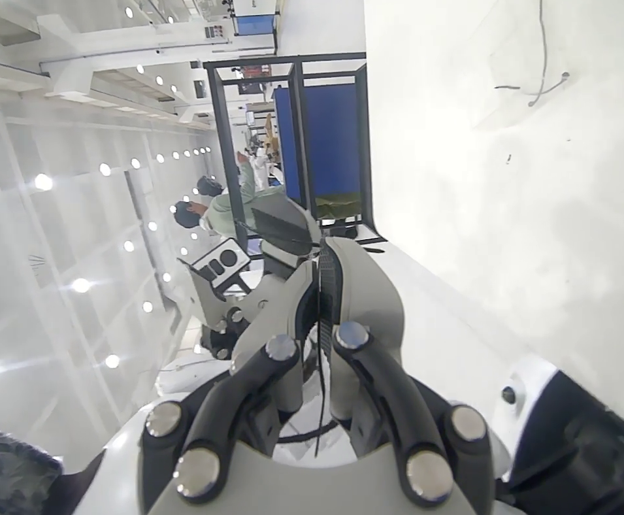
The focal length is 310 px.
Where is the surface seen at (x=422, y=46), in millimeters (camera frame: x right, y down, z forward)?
(177, -334, 494)

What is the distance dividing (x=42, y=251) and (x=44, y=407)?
191.0cm

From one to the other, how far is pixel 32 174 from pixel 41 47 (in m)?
1.69

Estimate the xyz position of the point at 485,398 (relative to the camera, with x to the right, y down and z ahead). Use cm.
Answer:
(79.5, 64.0, 140.2)

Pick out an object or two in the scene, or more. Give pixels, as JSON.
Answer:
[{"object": "thin zip tie", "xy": [323, 388]}]

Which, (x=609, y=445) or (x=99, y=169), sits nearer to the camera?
(x=609, y=445)

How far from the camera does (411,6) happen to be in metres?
0.51

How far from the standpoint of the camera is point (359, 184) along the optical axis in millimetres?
1933

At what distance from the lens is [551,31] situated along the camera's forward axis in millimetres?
281

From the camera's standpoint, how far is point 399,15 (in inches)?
21.72

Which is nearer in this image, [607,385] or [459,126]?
[607,385]

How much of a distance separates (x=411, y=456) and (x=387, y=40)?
729 mm

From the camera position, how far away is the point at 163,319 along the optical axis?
6065 mm

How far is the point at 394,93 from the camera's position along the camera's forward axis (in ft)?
1.99

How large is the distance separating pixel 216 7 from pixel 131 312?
5.51 m

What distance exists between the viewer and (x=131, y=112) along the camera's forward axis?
5644 mm

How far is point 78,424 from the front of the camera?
12.731ft

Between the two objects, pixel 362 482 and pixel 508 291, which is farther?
pixel 508 291
